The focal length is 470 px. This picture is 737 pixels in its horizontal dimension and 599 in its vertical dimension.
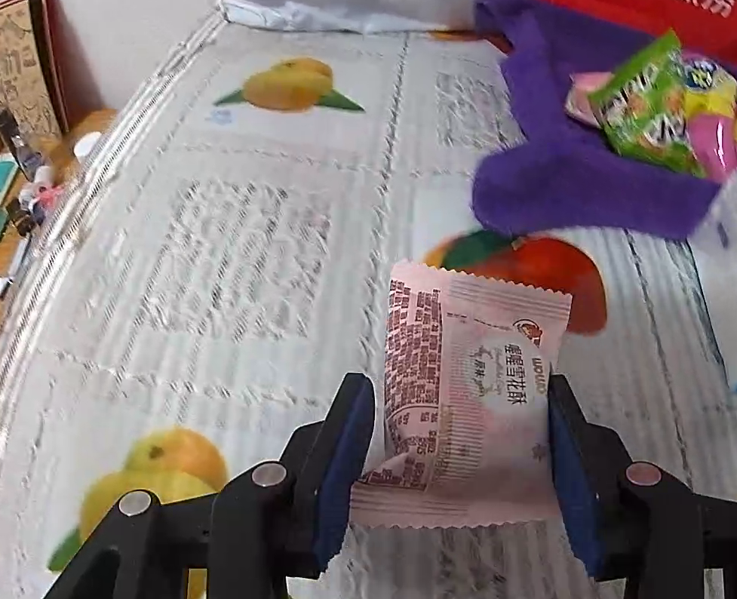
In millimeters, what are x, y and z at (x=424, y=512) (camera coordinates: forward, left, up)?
(98, -11, -49)

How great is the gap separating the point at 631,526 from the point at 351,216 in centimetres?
16.8

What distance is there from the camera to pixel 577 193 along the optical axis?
0.621ft

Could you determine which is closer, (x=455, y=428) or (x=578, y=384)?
(x=455, y=428)

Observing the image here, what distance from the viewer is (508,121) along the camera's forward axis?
24.9 centimetres

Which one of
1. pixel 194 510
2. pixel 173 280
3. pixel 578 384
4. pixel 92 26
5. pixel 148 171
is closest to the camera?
pixel 194 510

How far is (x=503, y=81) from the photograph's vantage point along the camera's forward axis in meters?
0.28

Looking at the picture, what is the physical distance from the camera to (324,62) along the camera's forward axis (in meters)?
0.28

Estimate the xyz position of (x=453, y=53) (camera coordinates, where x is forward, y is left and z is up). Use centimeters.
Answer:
(29.4, -5.6, 17.6)

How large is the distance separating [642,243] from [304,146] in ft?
0.59

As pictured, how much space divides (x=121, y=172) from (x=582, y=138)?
0.23 meters

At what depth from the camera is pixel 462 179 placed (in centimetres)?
21.9

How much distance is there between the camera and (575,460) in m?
0.08

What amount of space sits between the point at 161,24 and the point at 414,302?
0.53 m

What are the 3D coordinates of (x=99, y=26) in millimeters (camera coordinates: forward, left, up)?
(443, 365, 330)

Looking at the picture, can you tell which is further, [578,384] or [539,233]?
[539,233]

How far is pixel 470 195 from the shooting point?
21.4cm

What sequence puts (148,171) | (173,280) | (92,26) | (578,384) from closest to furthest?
1. (578,384)
2. (173,280)
3. (148,171)
4. (92,26)

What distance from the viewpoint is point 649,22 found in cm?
28.4

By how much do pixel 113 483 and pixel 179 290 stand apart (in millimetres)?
82

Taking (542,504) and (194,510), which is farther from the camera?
(542,504)

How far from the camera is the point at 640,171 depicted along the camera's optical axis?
0.18m

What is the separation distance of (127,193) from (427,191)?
0.15 meters
